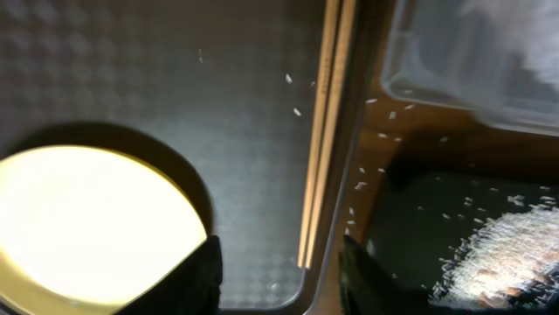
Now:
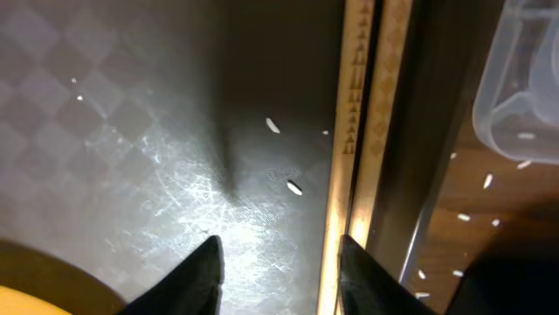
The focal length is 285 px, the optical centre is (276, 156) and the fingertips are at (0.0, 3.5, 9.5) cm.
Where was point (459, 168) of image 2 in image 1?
[374, 108]
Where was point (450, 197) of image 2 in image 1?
[370, 123]
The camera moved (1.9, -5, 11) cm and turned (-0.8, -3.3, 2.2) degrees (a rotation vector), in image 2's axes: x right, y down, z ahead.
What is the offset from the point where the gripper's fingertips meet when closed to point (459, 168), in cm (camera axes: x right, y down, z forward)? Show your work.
Match in image 1: (374, 108)
Lens distortion: small
Corrected for the turn = (374, 108) rotated by (0.8, 3.3, -2.2) degrees = (391, 99)
Parallax in y = 99 − 168 = -69 px
Pixels from centre = 99 − 156 = -57 px
Depth = (focal length × move down − pixels from centre × move ahead) / parallax = (285 × (-5) − (-57) × 11) / (-69) = (-1425 − (-627)) / (-69) = -798 / (-69) = 11.6 cm
Right of the camera = (x − centre x) × depth / focal length = (459 − 276) × 11.6 / 285 = 7.4 cm
Down from the camera = (y − centre y) × depth / focal length = (168 − 156) × 11.6 / 285 = 0.5 cm
Offset = (right, down, depth) − fingertips = (7.4, 0.5, 11.6) − (0.0, 3.5, 9.5) = (7.4, -3.0, 2.1) cm
Between the fingers? no
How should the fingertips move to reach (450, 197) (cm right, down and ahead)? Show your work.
Match in image 1: (370, 123)
Lens distortion: small
Corrected for the turn = (370, 123) rotated by (0.8, 3.3, -2.2) degrees = (387, 114)
Parallax in y = 114 − 197 = -83 px
Pixels from centre = 114 − 156 = -42 px
Depth = (focal length × move down − pixels from centre × move ahead) / parallax = (285 × (-5) − (-42) × 11) / (-83) = (-1425 − (-462)) / (-83) = -963 / (-83) = 11.6 cm
Right of the camera = (x − centre x) × depth / focal length = (450 − 276) × 11.6 / 285 = 7.1 cm
Down from the camera = (y − centre y) × depth / focal length = (197 − 156) × 11.6 / 285 = 1.7 cm
Offset = (right, down, depth) − fingertips = (7.1, 1.7, 11.6) − (0.0, 3.5, 9.5) = (7.1, -1.8, 2.1) cm
Between the fingers? no
